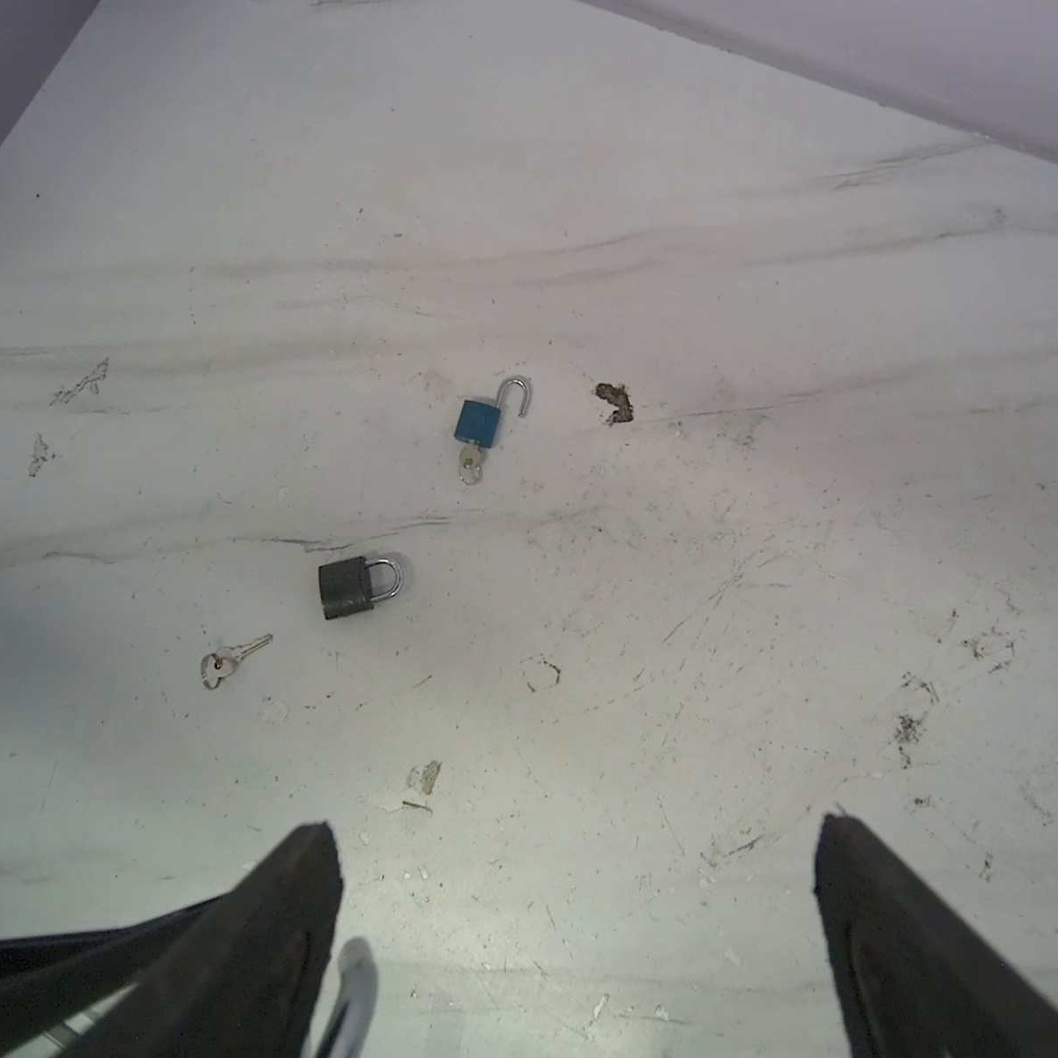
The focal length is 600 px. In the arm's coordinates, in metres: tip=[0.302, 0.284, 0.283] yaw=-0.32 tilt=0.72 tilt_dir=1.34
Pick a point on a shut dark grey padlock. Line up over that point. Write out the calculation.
Shut dark grey padlock: pixel (347, 589)
Going straight down, the gripper lands at: (599, 723)
Error right in the image ≈ -0.152 m
Error up in the image ≈ 0.074 m
Image right, in the arm's axes = (cos(yaw), sin(yaw)) = (cos(-0.32), sin(-0.32)) = (0.949, -0.315)
Image up, in the arm's axes = (-sin(yaw), cos(yaw)) = (0.315, 0.949)
Move = error right * image right + error up * image up = -0.152 * (0.949, -0.315) + 0.074 * (0.315, 0.949) = (-0.121, 0.118) m
New position = tip + move = (0.302, 0.284) + (-0.121, 0.118) = (0.181, 0.402) m
Distance to move = sqrt((-0.121)^2 + 0.118^2) = 0.169 m
Lined up to begin with (within 0.02 m)? 0.169 >= 0.02, so no
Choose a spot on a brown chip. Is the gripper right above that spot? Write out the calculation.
Brown chip: pixel (618, 401)
Going straight down, the gripper lands at: (599, 723)
Error right in the image ≈ 0.015 m
Error up in the image ≈ 0.189 m
Image right, in the arm's axes = (cos(yaw), sin(yaw)) = (cos(-0.32), sin(-0.32)) = (0.949, -0.315)
Image up, in the arm's axes = (-sin(yaw), cos(yaw)) = (0.315, 0.949)
Move = error right * image right + error up * image up = 0.015 * (0.949, -0.315) + 0.189 * (0.315, 0.949) = (0.074, 0.175) m
New position = tip + move = (0.302, 0.284) + (0.074, 0.175) = (0.376, 0.459) m
Distance to move = sqrt(0.074^2 + 0.175^2) = 0.190 m
Lined up (within 0.02 m)? 0.190 >= 0.02, so no
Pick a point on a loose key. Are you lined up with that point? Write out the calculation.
Loose key: pixel (231, 662)
Going straight down, the gripper lands at: (599, 723)
Error right in the image ≈ -0.228 m
Error up in the image ≈ 0.034 m
Image right, in the arm's axes = (cos(yaw), sin(yaw)) = (cos(-0.32), sin(-0.32)) = (0.949, -0.315)
Image up, in the arm's axes = (-sin(yaw), cos(yaw)) = (0.315, 0.949)
Move = error right * image right + error up * image up = -0.228 * (0.949, -0.315) + 0.034 * (0.315, 0.949) = (-0.206, 0.104) m
New position = tip + move = (0.302, 0.284) + (-0.206, 0.104) = (0.096, 0.388) m
Distance to move = sqrt((-0.206)^2 + 0.104^2) = 0.231 m
Lined up (within 0.02 m)? 0.231 >= 0.02, so no
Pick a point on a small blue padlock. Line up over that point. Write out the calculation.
Small blue padlock: pixel (480, 424)
Going straight down, the gripper lands at: (599, 723)
Error right in the image ≈ -0.074 m
Error up in the image ≈ 0.173 m
Image right, in the arm's axes = (cos(yaw), sin(yaw)) = (cos(-0.32), sin(-0.32)) = (0.949, -0.315)
Image up, in the arm's axes = (-sin(yaw), cos(yaw)) = (0.315, 0.949)
Move = error right * image right + error up * image up = -0.074 * (0.949, -0.315) + 0.173 * (0.315, 0.949) = (-0.016, 0.187) m
New position = tip + move = (0.302, 0.284) + (-0.016, 0.187) = (0.286, 0.471) m
Distance to move = sqrt((-0.016)^2 + 0.187^2) = 0.188 m
Lined up to begin with (within 0.02 m)? 0.188 >= 0.02, so no
